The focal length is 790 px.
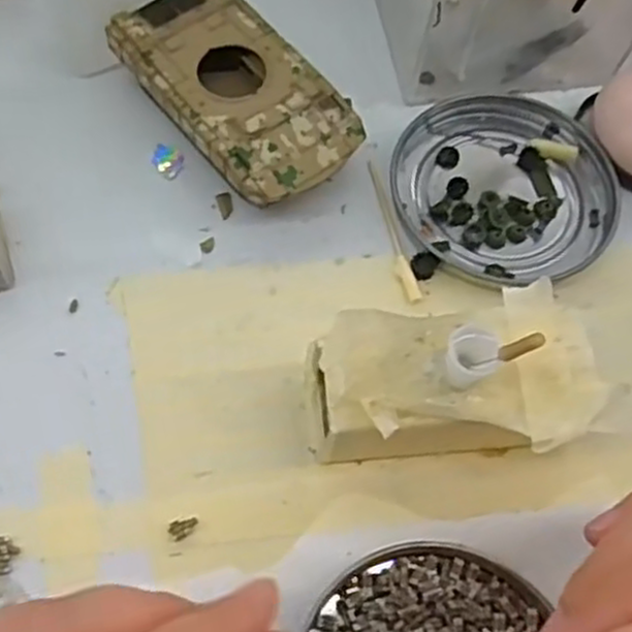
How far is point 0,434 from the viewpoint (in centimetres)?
24.2

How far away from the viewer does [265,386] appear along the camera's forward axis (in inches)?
10.13

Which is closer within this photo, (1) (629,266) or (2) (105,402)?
(2) (105,402)

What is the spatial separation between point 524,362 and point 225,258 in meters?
0.107

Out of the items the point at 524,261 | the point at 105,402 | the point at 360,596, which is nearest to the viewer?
the point at 360,596

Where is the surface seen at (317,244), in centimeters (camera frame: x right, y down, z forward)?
(0.0, -2.5, 28.1)

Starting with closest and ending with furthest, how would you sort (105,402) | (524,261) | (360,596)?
1. (360,596)
2. (105,402)
3. (524,261)

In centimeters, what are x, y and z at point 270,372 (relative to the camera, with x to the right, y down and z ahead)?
(-1.5, 1.8, 25.9)

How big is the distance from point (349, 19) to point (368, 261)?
4.51 inches

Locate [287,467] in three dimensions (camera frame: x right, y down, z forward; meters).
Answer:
(-0.009, 0.047, 0.247)

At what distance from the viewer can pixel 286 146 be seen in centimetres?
27.0

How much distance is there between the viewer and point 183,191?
0.287m

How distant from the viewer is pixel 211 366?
10.18 inches

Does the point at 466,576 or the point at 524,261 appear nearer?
the point at 466,576

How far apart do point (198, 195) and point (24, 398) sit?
0.309 feet

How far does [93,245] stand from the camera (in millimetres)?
274

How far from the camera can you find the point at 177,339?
0.261 m

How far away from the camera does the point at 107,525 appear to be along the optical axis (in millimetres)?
235

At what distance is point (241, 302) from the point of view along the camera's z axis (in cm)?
26.9

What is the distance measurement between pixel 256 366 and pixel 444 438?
6.4 centimetres

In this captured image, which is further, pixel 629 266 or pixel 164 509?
pixel 629 266

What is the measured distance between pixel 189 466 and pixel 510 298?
0.110 m

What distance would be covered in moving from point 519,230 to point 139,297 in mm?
136
